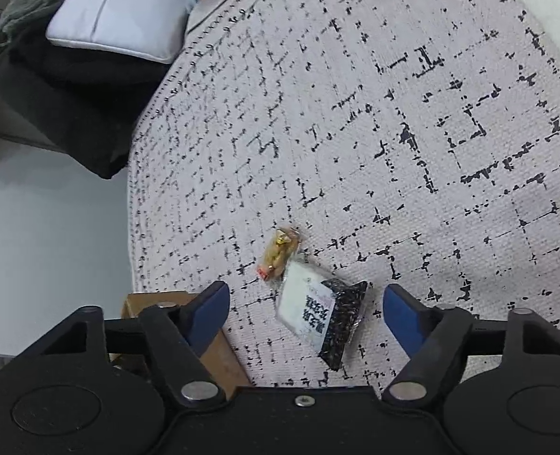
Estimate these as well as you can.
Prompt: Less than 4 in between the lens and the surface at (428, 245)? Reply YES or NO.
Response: NO

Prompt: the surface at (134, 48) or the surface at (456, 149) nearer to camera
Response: The surface at (456, 149)

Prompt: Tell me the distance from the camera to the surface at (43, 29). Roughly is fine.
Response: 19 in

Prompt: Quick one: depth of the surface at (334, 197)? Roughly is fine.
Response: 10 in

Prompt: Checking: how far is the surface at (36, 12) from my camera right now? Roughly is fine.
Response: 18 in

